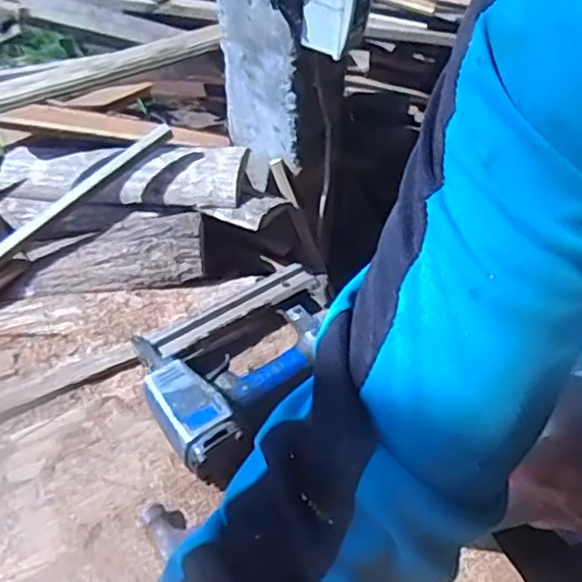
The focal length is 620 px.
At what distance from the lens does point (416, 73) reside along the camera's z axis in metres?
1.31

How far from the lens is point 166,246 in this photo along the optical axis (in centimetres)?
96.0

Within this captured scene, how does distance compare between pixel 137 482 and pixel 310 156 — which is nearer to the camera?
pixel 137 482

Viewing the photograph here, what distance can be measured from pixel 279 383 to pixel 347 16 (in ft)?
1.66

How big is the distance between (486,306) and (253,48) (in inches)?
32.40

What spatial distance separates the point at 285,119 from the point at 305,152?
3.43 inches

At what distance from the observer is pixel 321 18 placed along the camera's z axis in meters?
0.81

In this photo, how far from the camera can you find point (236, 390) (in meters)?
0.58

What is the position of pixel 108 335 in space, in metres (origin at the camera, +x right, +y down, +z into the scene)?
(-0.265, 0.064, 0.940)

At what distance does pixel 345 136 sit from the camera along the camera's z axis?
1243mm

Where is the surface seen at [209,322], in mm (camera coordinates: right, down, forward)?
(-82, 32, 645)

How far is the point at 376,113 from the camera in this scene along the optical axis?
1.25 metres

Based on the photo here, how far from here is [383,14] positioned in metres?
1.23

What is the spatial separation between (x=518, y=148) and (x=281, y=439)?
0.439 feet

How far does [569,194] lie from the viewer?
0.605 ft

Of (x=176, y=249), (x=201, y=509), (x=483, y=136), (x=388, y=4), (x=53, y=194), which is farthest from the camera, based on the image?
(x=388, y=4)

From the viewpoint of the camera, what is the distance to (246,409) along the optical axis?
1.870 ft

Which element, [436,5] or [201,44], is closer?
[201,44]

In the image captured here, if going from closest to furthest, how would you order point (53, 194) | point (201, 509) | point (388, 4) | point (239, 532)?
1. point (239, 532)
2. point (201, 509)
3. point (53, 194)
4. point (388, 4)

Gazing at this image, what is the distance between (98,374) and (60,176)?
53.3cm

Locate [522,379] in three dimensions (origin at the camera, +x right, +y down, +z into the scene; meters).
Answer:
(0.077, 0.029, 0.201)

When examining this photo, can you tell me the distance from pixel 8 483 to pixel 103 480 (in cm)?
8.2

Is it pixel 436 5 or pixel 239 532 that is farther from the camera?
pixel 436 5
